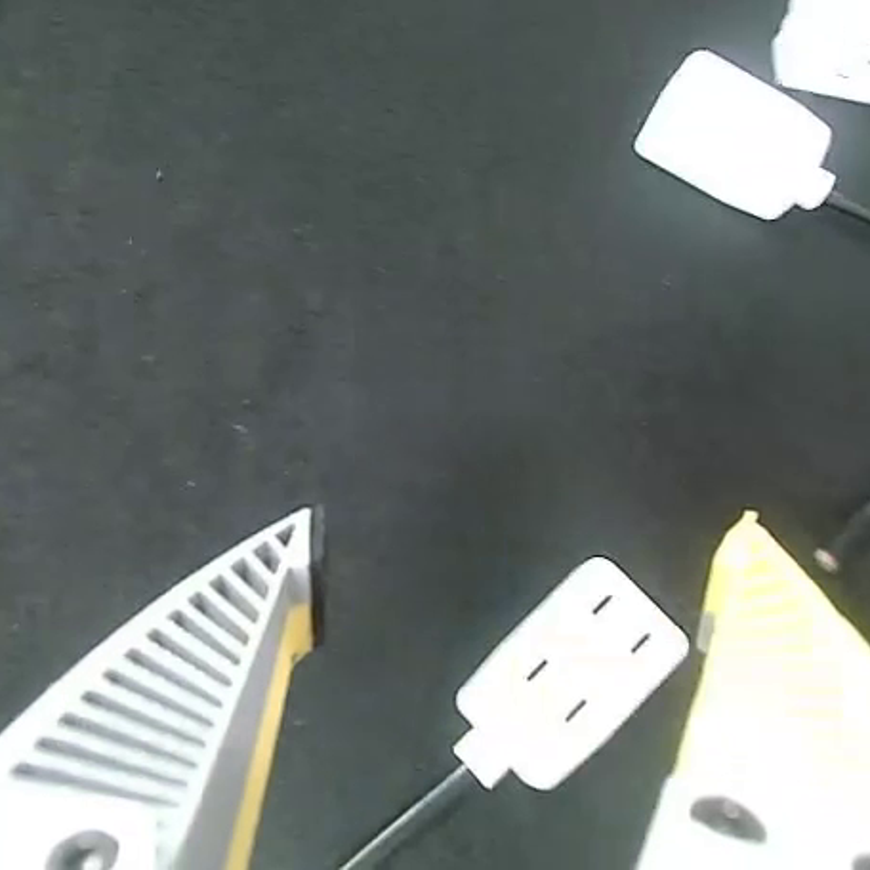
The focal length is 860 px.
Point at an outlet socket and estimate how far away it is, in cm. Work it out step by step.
Position in the image: (577, 670)
Edge pixels: (472, 773), (647, 597)
Span in the image = sqrt((647 - 472)^2 + (773 - 597)^2) = 248 px
Physical span ≈ 6.7 cm
Depth = focal length * physical span / span in the image = 860 * 6.7 / 248 = 23.2 cm
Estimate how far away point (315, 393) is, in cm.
25.6
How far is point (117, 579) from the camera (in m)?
0.229
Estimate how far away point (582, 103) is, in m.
0.314
